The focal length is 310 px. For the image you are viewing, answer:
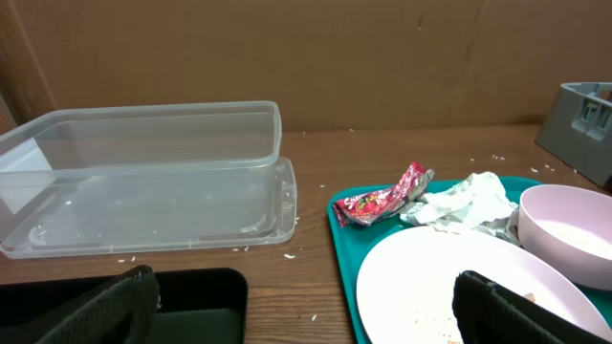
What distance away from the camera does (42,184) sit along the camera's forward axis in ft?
0.924

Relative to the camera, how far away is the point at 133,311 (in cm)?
8.3

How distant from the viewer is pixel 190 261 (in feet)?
1.065

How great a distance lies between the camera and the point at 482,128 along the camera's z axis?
2.039 feet

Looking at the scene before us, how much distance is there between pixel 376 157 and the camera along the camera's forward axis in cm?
52.0

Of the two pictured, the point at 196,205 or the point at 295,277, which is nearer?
the point at 295,277

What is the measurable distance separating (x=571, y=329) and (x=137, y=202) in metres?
0.404

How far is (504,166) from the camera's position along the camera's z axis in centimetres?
49.0

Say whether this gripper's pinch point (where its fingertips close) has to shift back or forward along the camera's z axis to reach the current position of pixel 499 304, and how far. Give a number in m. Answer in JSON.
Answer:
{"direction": "back", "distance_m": 0.021}

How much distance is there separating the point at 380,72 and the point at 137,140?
42.1 centimetres

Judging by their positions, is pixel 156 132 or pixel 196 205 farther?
pixel 156 132

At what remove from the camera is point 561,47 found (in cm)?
56.4

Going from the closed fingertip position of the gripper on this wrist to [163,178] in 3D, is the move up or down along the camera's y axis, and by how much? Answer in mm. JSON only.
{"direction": "up", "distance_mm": 29}

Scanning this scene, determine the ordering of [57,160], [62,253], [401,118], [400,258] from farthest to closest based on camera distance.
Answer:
[401,118] → [57,160] → [62,253] → [400,258]

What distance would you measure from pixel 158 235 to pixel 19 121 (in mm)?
468

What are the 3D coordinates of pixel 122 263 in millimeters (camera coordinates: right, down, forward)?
(-193, 94, 323)

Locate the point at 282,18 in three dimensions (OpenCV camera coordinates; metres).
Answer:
(-0.040, -0.256, 0.512)

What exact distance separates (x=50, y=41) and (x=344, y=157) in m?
0.529

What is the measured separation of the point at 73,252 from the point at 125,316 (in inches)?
12.95

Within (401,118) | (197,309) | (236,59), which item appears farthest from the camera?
(401,118)

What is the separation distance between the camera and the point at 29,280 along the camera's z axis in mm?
305

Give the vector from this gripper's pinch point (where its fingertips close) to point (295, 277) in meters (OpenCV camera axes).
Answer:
(-0.010, 0.069, 0.210)

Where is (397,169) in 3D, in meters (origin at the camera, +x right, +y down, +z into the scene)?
(0.141, -0.006, 0.485)

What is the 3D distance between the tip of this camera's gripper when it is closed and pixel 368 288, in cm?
19.8

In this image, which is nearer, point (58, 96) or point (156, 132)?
point (156, 132)

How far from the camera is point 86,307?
0.066 metres

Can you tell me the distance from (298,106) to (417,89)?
22.8 cm
